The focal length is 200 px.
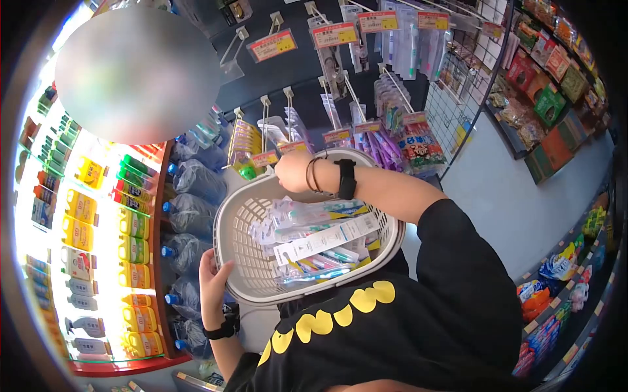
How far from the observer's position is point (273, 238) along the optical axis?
0.422 m

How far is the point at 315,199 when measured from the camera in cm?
53.8

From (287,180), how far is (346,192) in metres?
0.113

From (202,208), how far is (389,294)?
1156 millimetres

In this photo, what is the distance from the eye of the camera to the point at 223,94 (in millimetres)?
664

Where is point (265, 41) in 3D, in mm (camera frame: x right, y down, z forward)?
(-90, -257, 253)

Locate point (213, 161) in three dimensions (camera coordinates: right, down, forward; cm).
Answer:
(-82.7, -26.4, 139.5)

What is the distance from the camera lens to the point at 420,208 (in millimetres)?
269

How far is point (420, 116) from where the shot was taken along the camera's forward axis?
1.638 ft

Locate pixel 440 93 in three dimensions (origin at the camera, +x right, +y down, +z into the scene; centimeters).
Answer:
(51.6, -43.9, 66.4)

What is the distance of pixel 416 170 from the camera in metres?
0.829

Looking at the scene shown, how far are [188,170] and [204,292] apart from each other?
1023 mm

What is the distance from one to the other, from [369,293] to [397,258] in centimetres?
9.2

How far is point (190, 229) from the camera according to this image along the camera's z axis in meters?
1.000

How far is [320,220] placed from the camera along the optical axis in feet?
1.434

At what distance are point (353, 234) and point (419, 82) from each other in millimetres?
770

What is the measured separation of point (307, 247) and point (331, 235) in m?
0.057

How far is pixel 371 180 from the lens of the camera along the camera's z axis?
27.9cm
